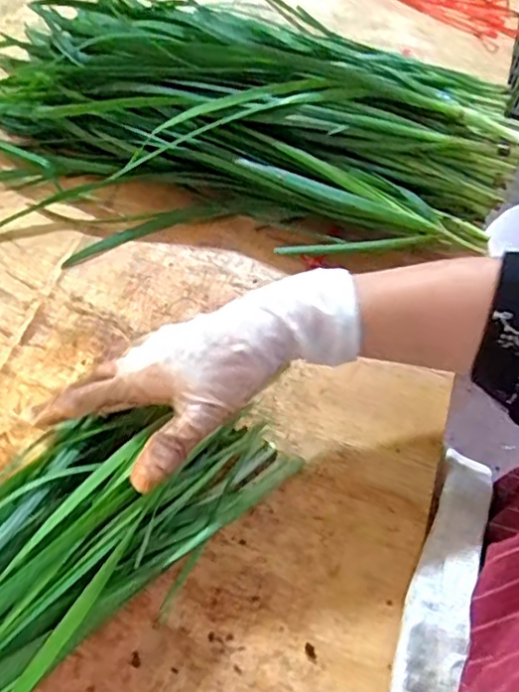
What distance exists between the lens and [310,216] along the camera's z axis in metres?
0.480

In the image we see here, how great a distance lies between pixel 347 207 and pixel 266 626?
295 mm

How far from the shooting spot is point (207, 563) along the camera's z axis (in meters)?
0.382

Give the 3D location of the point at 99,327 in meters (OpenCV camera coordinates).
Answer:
(-0.118, -0.014, 0.463)

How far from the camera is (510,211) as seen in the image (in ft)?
3.281

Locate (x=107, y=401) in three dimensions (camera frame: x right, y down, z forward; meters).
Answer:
(-0.085, 0.031, 0.354)

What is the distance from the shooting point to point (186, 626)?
0.364m

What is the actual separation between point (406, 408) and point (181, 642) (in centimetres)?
20.7

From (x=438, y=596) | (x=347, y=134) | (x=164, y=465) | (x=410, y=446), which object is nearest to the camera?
(x=164, y=465)

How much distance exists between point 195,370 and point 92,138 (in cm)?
28.8

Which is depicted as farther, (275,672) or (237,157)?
(237,157)

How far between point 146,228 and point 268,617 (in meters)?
0.309

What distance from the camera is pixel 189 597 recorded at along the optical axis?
373 mm

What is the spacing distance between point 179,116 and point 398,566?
1.238ft

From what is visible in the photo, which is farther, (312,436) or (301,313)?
(312,436)

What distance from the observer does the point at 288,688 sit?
0.350 metres

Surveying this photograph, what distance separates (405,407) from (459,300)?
0.366ft

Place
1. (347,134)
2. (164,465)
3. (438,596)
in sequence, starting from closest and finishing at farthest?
(164,465)
(438,596)
(347,134)

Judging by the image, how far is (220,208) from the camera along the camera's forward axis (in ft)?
1.662

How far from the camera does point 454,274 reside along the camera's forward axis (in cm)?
34.3

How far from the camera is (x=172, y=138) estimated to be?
0.498 metres

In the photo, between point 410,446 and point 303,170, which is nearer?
point 410,446

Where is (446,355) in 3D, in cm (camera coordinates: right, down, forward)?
(11.2, 0.6, 36.4)
